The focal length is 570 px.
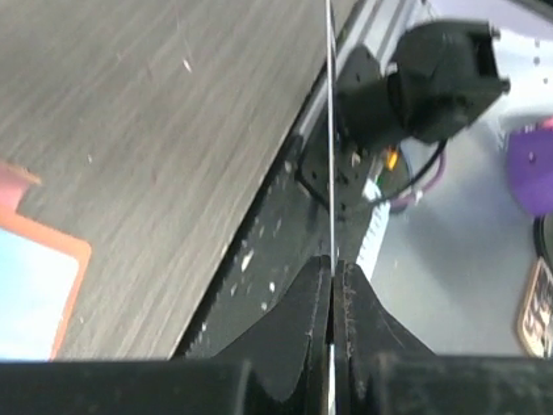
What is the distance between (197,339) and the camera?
1.196 ft

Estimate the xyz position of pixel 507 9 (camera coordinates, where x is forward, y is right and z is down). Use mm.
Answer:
(703, 301, -257)

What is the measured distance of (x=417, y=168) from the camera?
1.982 ft

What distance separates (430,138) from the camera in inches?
17.92

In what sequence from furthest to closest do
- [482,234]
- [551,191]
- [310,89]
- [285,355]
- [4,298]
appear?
[551,191], [482,234], [310,89], [4,298], [285,355]

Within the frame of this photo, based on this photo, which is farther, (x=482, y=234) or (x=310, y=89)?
(x=482, y=234)

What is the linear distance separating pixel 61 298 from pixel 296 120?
0.848ft

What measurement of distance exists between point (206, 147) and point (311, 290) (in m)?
0.31

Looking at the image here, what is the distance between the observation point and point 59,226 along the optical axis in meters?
0.32

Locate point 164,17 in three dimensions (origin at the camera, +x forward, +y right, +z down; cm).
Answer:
(41.4, -7.9, -13.6)

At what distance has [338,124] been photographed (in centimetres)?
50.1

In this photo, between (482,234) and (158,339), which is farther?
(482,234)

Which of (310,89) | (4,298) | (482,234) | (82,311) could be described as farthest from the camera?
(482,234)

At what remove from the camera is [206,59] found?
43.2 centimetres

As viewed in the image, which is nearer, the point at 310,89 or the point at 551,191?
the point at 310,89

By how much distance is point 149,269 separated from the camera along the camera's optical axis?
0.35m

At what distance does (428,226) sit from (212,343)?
0.31 m

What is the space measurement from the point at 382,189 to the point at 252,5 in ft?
0.68

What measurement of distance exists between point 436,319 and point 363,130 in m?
0.21

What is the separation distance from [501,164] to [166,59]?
54.0cm

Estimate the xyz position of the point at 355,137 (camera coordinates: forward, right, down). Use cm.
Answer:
(50.1, 7.1, -6.3)

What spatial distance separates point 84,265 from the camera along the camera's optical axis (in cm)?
32.1

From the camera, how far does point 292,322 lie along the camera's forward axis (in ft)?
0.32
